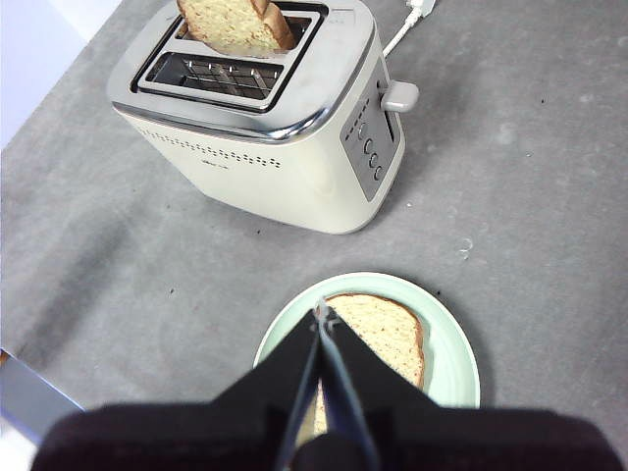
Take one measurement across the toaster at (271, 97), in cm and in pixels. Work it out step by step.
Physical size ≈ 28.9 cm
Opposite edges: (123, 55), (403, 135)
Apparent size = sqrt((403 - 123)^2 + (135 - 55)^2) = 291 px
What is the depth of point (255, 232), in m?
0.522
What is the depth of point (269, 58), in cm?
36.9
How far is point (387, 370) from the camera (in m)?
0.092
